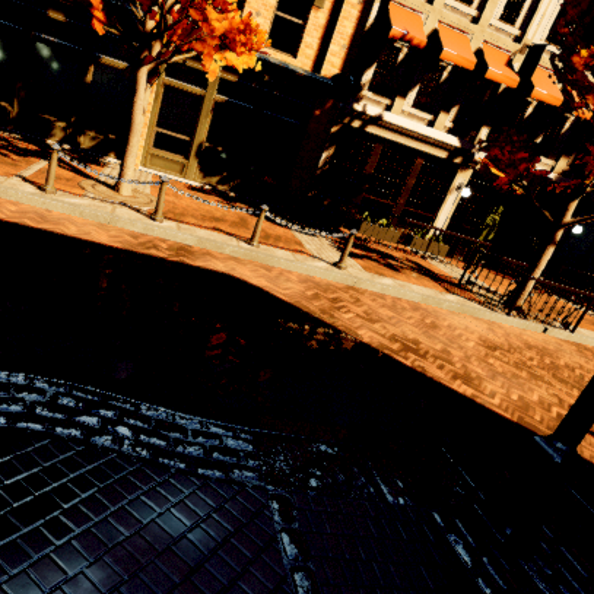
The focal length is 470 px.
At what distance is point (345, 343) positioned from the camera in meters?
6.75

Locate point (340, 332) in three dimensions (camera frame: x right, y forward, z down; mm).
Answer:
(623, 7130, 543)

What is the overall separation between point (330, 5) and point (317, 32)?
75cm

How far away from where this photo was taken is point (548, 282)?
1127cm

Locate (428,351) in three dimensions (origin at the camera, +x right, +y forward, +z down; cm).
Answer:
(205, 771, 88)

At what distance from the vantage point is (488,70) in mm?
14768

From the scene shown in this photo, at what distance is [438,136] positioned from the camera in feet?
52.2

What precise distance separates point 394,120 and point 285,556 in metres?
14.7

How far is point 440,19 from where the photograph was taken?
48.4 ft

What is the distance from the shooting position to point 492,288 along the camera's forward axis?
47.6ft

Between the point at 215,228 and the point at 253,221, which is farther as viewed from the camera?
the point at 253,221

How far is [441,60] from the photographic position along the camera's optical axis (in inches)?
604

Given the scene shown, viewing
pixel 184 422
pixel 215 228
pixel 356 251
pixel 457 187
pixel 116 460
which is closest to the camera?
pixel 116 460

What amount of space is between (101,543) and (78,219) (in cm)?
662

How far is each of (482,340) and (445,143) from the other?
353 inches

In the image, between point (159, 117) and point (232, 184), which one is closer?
point (159, 117)

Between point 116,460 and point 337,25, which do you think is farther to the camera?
point 337,25

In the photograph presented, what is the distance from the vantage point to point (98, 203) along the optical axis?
864 cm

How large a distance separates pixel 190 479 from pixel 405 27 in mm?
14390

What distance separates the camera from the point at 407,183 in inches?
655

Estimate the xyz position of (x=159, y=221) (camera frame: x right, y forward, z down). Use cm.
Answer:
(-268, 884, -145)

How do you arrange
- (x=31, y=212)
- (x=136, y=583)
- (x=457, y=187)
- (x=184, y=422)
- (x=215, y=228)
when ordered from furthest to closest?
(x=457, y=187) > (x=215, y=228) > (x=31, y=212) > (x=184, y=422) > (x=136, y=583)

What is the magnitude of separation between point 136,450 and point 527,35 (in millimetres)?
17406
